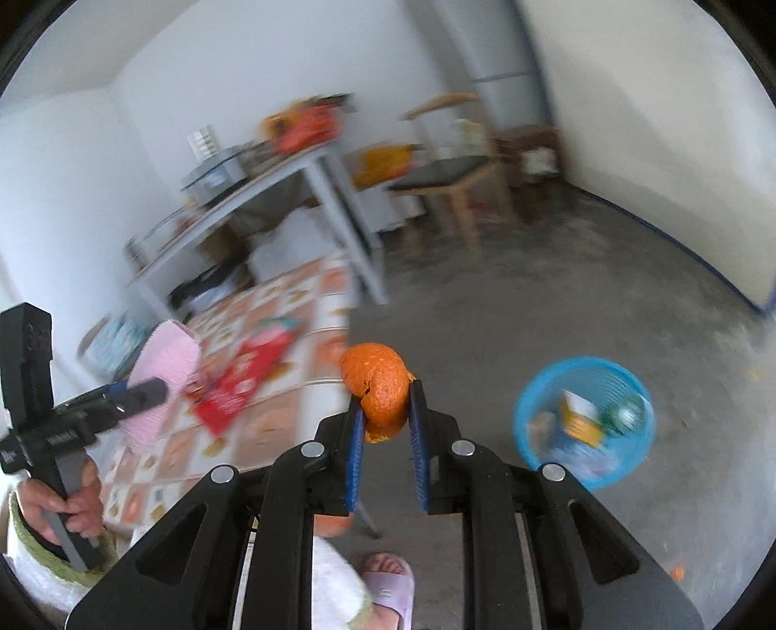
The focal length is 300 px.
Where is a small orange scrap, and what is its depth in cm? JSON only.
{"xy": [376, 375], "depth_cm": 10.9}
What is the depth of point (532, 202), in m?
1.469
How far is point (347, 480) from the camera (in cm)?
6.9
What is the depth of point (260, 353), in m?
0.423
